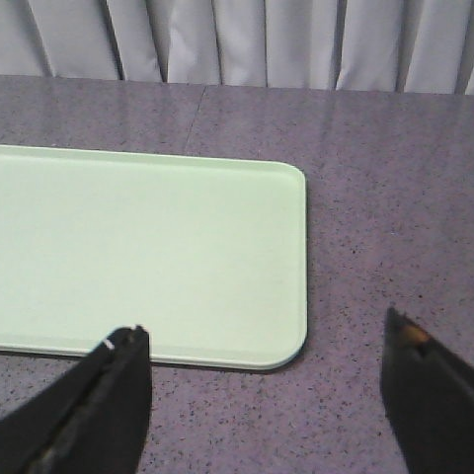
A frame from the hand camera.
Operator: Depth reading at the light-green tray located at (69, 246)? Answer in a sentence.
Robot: In camera coordinates, the light-green tray has a depth of 17.1in.
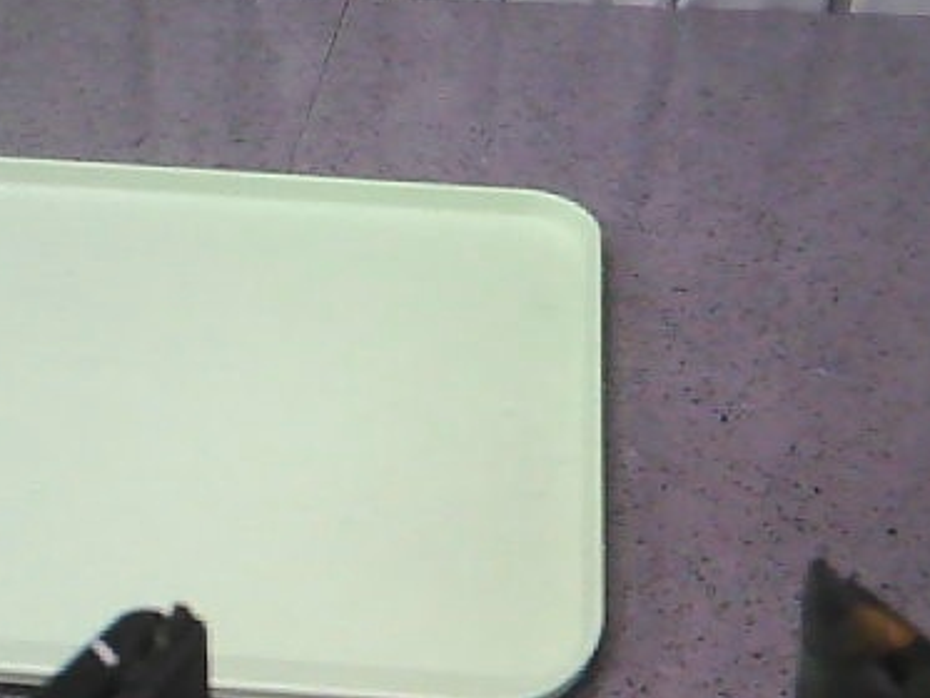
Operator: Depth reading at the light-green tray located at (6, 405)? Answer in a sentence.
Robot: In camera coordinates, the light-green tray has a depth of 17.0in.
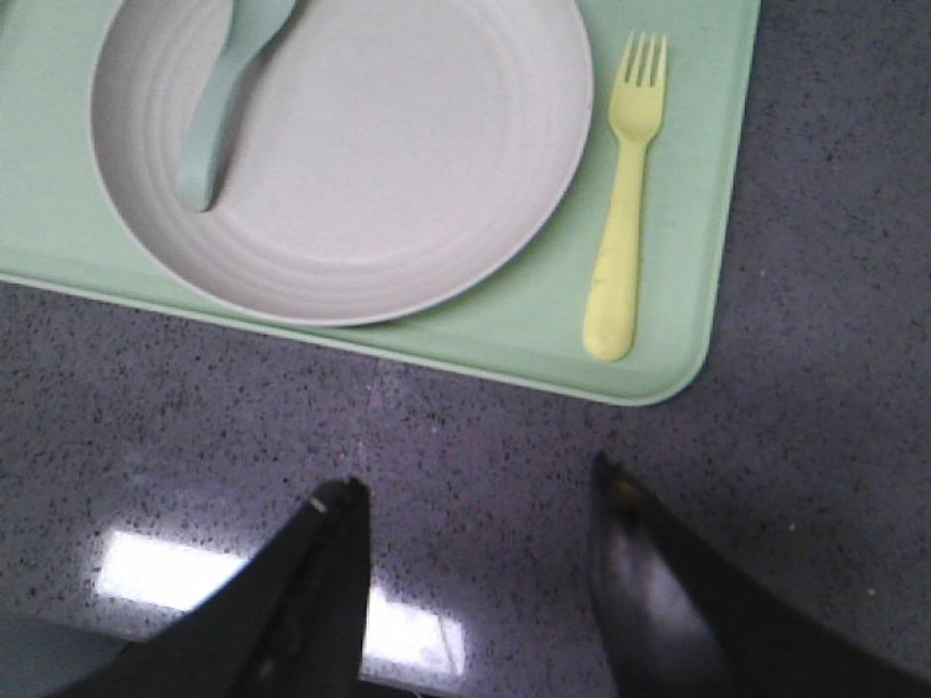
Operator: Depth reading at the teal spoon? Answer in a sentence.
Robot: In camera coordinates, the teal spoon has a depth of 13.2in.
